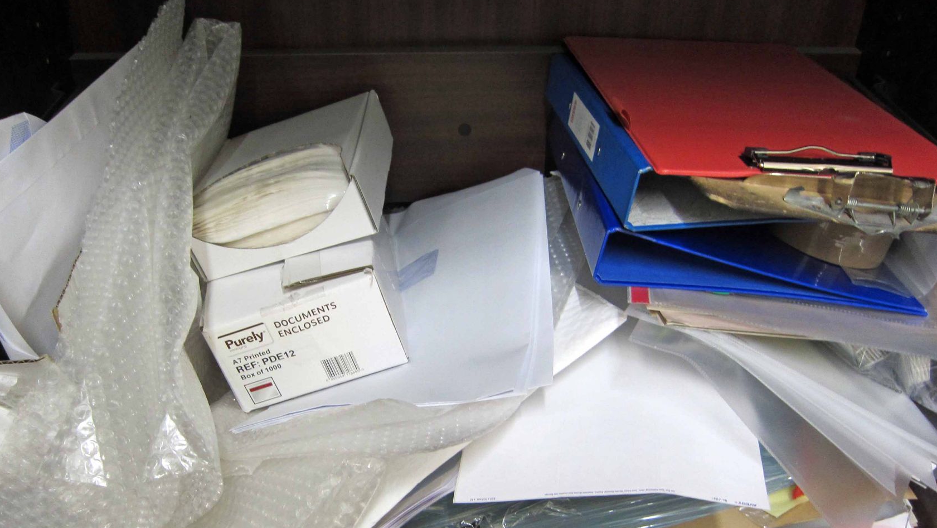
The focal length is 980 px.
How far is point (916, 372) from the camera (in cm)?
74.4
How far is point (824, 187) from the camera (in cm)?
65.5
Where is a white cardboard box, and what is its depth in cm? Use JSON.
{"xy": [306, 323], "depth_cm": 73.1}
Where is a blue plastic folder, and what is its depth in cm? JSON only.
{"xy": [703, 250], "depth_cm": 70.5}
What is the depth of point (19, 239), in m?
0.676
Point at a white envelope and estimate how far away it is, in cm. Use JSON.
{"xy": [461, 301], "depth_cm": 81.7}
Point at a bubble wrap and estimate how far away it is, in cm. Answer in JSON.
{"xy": [146, 429], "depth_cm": 67.8}
